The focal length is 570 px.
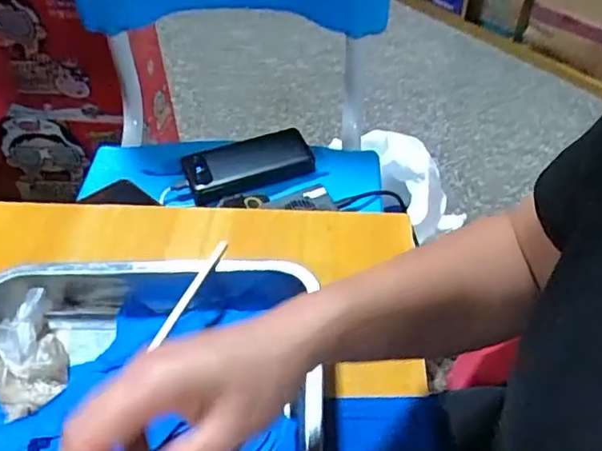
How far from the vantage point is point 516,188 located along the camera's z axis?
1.68 metres

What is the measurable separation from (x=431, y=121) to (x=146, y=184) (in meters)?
1.49

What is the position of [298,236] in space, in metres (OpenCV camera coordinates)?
(-0.002, 0.010, 0.552)

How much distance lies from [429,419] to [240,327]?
0.613ft

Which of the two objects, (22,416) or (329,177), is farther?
(329,177)

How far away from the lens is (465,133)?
1.98m

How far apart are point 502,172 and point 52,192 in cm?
127.1

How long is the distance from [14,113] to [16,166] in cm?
11.5

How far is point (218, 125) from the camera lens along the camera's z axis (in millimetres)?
1817

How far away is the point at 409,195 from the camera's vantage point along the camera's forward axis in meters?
1.16

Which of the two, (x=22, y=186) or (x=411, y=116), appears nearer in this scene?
(x=22, y=186)

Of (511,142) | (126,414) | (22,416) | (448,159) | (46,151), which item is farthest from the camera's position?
(511,142)

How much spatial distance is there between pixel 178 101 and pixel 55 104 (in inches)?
34.63

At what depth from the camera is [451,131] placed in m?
1.97

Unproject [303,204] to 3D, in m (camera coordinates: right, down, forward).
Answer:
(0.003, -0.025, 0.658)

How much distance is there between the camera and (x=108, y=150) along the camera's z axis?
798mm

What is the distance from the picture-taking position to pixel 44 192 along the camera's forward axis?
1.30 metres

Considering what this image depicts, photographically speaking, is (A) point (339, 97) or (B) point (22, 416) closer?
(B) point (22, 416)

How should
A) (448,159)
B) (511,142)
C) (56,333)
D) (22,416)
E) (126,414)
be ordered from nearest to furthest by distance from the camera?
(126,414) < (22,416) < (56,333) < (448,159) < (511,142)

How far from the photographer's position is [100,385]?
1.351 ft

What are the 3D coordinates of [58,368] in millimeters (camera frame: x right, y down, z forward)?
(-177, 105, 427)

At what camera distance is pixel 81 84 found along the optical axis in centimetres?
113.2

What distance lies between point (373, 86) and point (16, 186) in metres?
1.40
